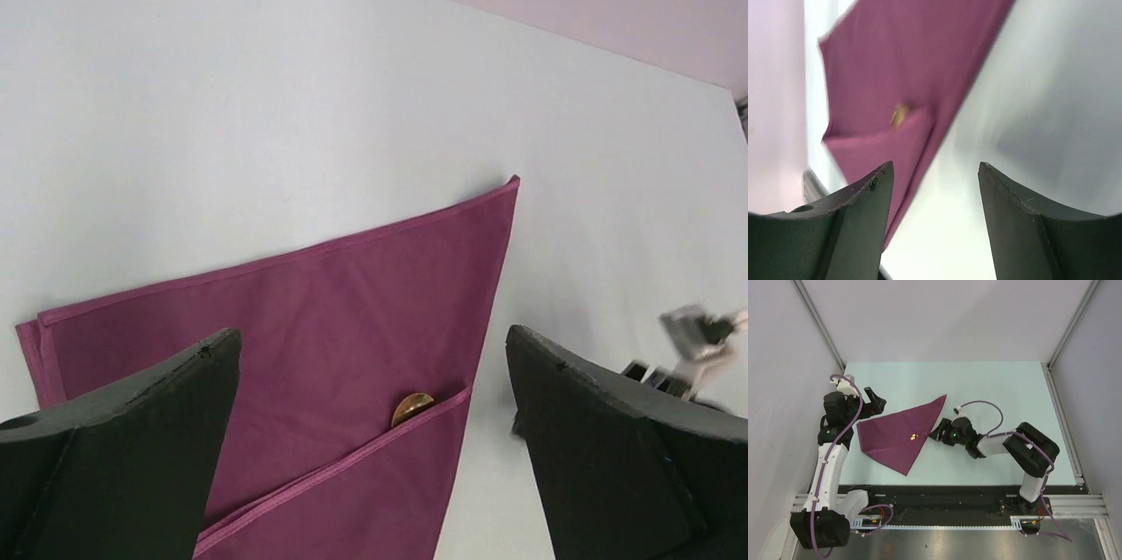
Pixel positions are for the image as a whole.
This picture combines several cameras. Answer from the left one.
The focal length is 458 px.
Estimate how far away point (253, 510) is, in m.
0.322
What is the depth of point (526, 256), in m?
0.494
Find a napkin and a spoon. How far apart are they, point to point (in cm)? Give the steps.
Napkin: pixel (305, 314), depth ≈ 37.6 cm
Spoon: pixel (412, 408), depth ≈ 39.2 cm
Difference across the image ≈ 12.1 cm
Depth difference = 39.2 − 37.6 = 1.6 cm
Distance = √(difference across the image² + depth difference²) = √(12.1² + 1.6²) = 12.2 cm
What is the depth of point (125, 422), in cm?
8.2
